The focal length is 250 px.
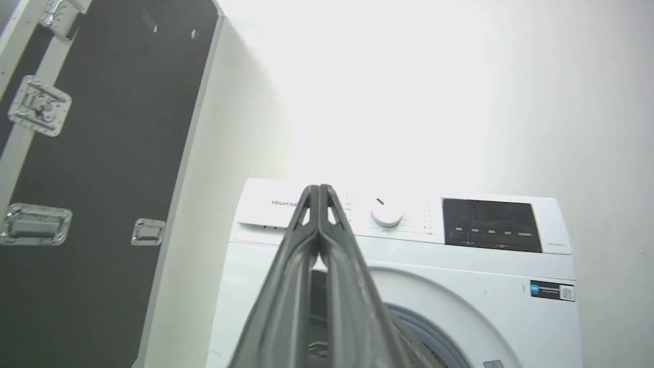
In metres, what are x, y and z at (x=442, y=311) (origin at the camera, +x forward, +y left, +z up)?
(0.399, -0.191, -0.217)

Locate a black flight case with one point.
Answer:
(102, 178)

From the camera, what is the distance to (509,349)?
36.2 centimetres

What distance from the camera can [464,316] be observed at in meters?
0.394

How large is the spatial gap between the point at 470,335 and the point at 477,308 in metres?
0.049

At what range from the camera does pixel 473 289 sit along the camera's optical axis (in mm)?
376

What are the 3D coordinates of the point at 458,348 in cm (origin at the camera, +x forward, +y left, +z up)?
(38.9, -21.5, -27.4)

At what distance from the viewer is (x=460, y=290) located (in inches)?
15.10

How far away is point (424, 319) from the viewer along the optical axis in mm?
401

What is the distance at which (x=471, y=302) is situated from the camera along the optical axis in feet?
1.252

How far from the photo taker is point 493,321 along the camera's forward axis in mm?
371

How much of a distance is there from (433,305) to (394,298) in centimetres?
6.3

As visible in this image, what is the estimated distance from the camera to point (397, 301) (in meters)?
0.409
